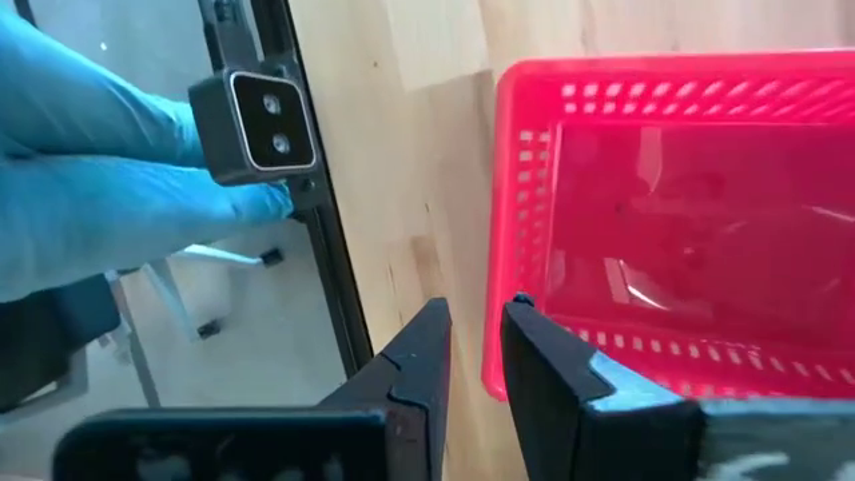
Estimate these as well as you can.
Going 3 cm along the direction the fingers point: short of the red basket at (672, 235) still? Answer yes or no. Yes.
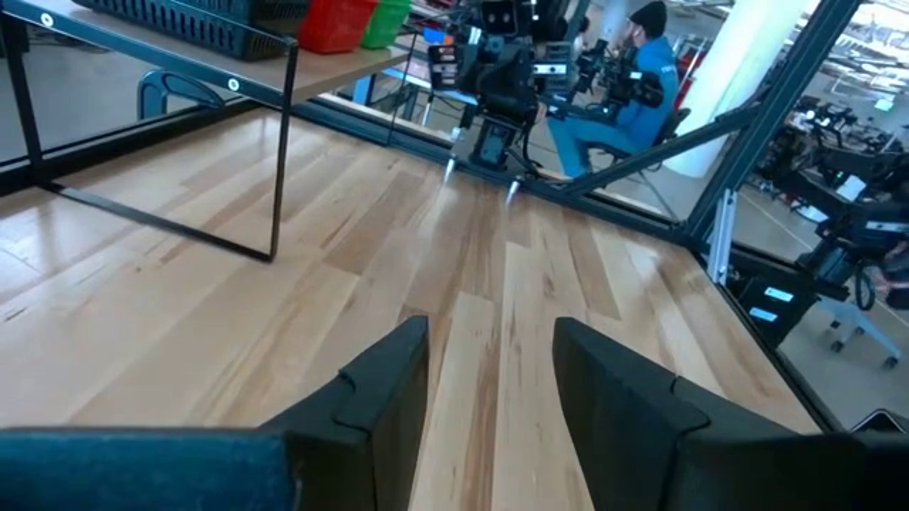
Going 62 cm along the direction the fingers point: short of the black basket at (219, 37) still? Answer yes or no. No.
